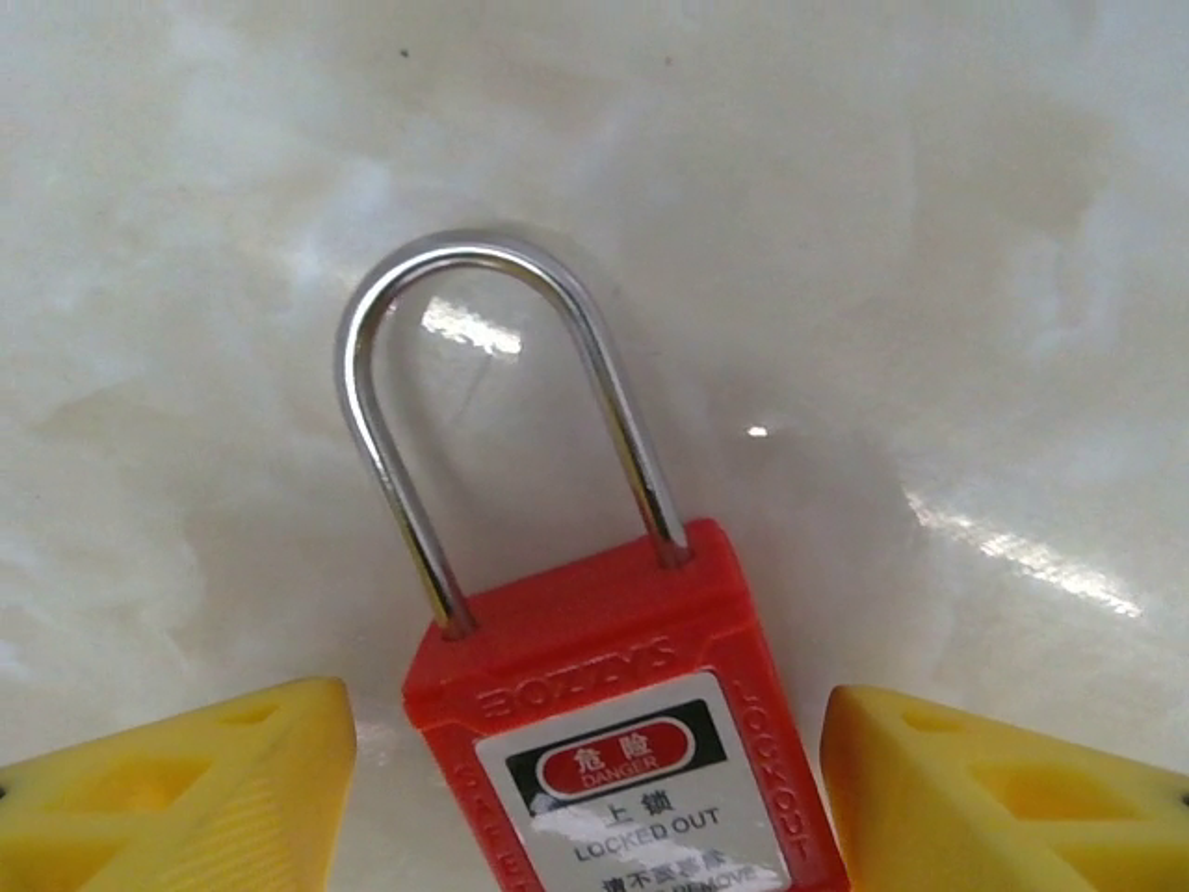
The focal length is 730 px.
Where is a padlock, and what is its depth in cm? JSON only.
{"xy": [597, 705], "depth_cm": 7.9}
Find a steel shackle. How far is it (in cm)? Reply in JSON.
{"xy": [439, 251], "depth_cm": 8.5}
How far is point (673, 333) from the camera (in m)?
0.086
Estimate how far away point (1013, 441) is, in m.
0.089
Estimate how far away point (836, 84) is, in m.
0.079
